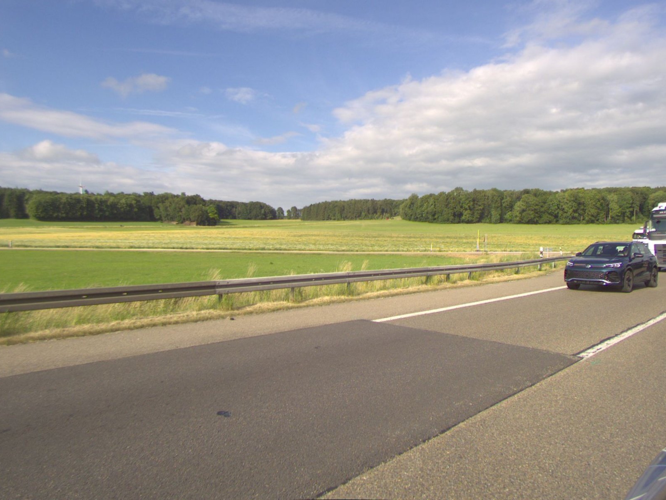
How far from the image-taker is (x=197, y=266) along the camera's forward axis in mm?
43135

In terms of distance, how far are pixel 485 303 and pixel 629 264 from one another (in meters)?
5.94

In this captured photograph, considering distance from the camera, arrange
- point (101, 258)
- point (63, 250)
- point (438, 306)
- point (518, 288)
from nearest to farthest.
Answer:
point (438, 306) → point (518, 288) → point (101, 258) → point (63, 250)

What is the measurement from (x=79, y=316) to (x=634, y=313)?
12.6 metres

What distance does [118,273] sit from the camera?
119ft

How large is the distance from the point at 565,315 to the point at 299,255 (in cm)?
5464

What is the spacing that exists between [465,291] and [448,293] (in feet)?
2.49

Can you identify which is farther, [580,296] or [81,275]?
[81,275]

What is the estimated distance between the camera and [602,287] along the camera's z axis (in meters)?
14.1

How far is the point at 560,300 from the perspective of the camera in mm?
11028

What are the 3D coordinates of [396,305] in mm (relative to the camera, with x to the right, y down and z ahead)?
(1604, 1336, 10398)

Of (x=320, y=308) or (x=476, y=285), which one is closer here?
(x=320, y=308)

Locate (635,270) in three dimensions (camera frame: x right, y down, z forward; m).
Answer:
(9.93, 0.64, 13.31)

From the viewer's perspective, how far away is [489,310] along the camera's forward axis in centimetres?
944

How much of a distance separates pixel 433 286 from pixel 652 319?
671cm

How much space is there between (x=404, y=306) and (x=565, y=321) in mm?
3533

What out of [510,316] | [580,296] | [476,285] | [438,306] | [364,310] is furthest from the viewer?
[476,285]

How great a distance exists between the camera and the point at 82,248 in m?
73.3

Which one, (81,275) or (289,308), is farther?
(81,275)

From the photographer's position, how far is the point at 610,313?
8750mm

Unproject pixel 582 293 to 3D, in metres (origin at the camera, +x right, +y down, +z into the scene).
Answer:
(7.70, 1.28, 12.58)

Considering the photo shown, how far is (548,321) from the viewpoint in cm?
800

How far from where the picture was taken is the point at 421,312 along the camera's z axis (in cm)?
932
